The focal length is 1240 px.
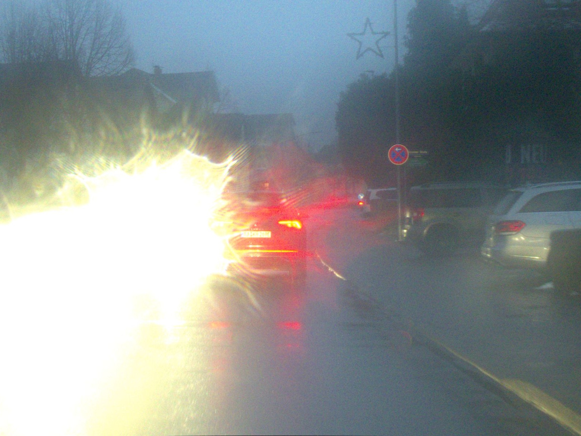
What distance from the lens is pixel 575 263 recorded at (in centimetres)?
1731

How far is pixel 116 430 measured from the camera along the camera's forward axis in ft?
26.7

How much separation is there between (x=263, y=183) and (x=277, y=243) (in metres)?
1.03

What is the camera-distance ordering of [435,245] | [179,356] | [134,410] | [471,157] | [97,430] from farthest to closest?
1. [471,157]
2. [435,245]
3. [179,356]
4. [134,410]
5. [97,430]

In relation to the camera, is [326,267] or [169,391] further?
[326,267]

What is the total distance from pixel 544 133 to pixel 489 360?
26.2 m

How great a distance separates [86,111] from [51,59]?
2.54 metres

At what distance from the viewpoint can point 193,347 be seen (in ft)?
41.1

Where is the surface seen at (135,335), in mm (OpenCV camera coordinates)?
(-1690, 1264, 13513)

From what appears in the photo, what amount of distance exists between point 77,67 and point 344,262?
94.2ft

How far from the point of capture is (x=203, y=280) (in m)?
21.1

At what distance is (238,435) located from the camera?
7.99 metres

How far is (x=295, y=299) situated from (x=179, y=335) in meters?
7.18

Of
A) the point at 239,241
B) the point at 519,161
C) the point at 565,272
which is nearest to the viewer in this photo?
the point at 565,272

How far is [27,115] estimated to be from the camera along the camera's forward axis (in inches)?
1879

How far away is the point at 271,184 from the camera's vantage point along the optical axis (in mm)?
20913

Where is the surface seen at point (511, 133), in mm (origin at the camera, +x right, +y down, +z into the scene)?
(6533, -2483, 36856)

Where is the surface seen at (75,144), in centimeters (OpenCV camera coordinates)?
(-834, -283, 4810)

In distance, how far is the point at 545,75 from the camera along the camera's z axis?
36173 millimetres

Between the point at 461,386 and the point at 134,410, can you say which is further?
the point at 461,386

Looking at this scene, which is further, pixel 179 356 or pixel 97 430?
pixel 179 356

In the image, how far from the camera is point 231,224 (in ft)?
69.2

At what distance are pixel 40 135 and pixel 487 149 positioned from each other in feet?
55.7
